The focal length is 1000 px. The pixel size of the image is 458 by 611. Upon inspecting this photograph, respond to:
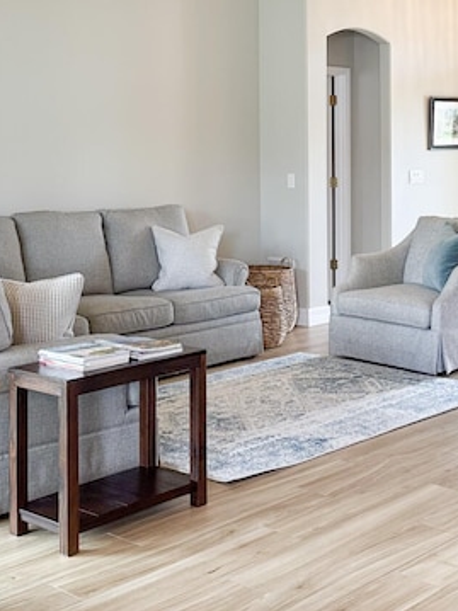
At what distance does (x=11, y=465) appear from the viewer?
12.1 ft

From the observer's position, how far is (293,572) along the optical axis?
3.31 meters

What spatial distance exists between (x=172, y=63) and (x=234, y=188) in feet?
3.47

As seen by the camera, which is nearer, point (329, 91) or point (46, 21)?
point (46, 21)

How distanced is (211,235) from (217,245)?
140 millimetres

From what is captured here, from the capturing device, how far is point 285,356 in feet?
21.1

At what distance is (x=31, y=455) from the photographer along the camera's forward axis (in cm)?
378

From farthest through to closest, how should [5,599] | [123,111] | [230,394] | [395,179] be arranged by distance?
[395,179]
[123,111]
[230,394]
[5,599]

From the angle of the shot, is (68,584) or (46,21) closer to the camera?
(68,584)

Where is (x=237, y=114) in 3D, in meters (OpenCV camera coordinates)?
(0.06, -1.42, 7.35)

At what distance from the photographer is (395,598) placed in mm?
3108

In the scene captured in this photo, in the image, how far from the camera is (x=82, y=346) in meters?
3.68

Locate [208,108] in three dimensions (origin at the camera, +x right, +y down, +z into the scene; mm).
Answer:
(-148, -1428, 7133)

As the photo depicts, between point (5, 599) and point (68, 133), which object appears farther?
point (68, 133)

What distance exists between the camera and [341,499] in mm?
3932

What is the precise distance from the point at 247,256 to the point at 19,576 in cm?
448

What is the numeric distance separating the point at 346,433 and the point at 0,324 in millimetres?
1731

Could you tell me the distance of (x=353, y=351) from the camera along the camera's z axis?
6239mm

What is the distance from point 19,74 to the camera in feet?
19.7

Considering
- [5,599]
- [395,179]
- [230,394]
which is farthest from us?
[395,179]

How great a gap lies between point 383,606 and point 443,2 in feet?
20.7

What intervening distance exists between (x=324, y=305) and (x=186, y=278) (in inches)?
64.0

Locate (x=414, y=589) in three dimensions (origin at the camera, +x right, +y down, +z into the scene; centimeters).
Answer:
(57, 87, 316)
